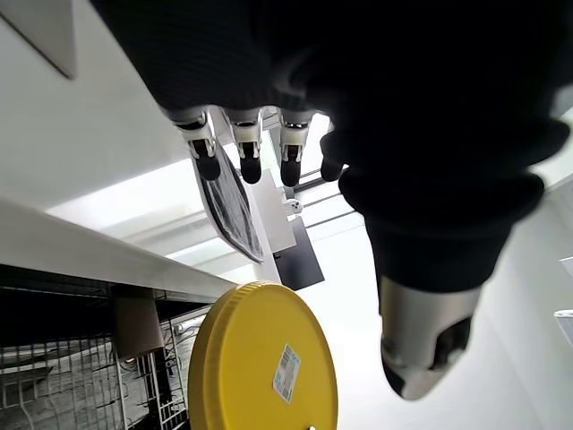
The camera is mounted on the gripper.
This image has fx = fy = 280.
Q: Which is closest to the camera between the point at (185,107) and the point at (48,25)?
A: point at (185,107)
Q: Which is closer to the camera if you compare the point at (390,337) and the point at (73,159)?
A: point at (390,337)
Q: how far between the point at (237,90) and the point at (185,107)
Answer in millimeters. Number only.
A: 20
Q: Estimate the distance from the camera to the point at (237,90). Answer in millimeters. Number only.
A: 78
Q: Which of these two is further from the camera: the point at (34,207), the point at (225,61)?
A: point at (34,207)
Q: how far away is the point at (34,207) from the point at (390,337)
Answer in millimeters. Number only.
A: 125
